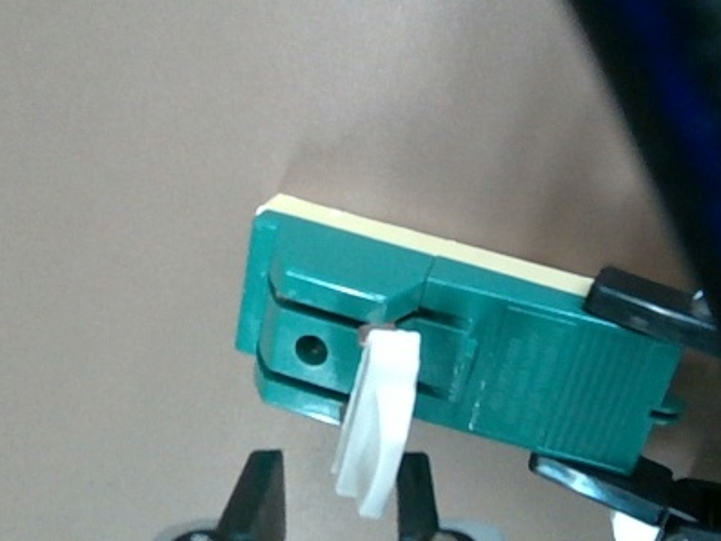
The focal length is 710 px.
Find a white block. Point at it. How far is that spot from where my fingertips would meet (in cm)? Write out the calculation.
Where the fingertips would meet: at (333, 500), depth ≈ 16.4 cm
White block: at (376, 425), depth ≈ 14.2 cm
Ahead = object depth - fingertip depth = 14.2 - 16.4 = -2.2 cm
Right of the fingertips ≈ 1.0 cm
Down from the fingertips ≈ -2.3 cm
Total distance = sqrt(ahead^2 + right^2 + down^2) = sqrt((-2.2)^2 + 1.0^2 + (-2.3)^2) = 3.3 cm
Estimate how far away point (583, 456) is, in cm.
18.7
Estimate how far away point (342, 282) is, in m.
0.171
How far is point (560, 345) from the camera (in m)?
0.178
